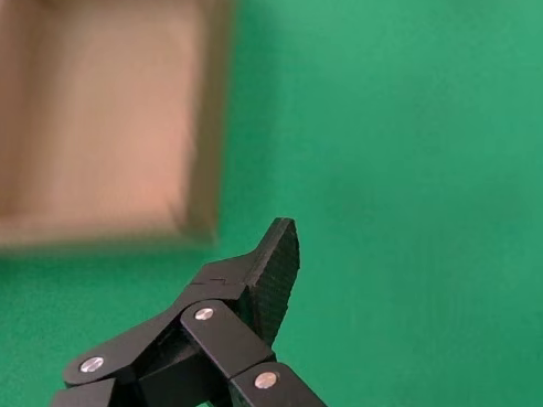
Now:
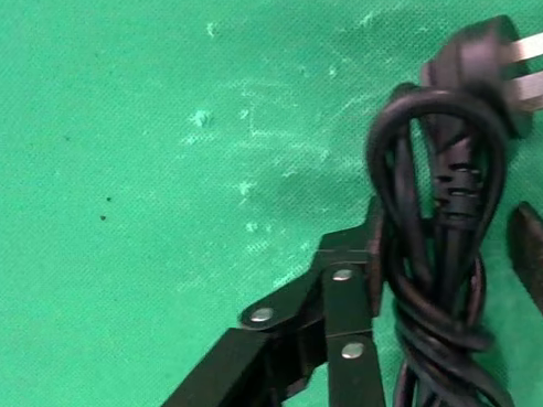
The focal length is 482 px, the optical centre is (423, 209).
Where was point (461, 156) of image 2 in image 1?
out of view
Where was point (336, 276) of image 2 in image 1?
on the gripper
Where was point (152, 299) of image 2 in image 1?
out of view
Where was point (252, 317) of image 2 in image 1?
on the gripper
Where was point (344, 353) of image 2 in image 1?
on the gripper
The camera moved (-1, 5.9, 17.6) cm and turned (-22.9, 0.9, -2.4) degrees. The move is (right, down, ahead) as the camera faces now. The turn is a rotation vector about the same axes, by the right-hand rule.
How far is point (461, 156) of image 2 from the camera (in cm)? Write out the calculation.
Same point in image 1: out of view, so can't triangulate
Depth: about 13.5 cm
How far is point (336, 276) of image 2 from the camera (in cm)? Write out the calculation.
Same point in image 1: it moves with the camera, so can't triangulate
Depth: about 12.0 cm
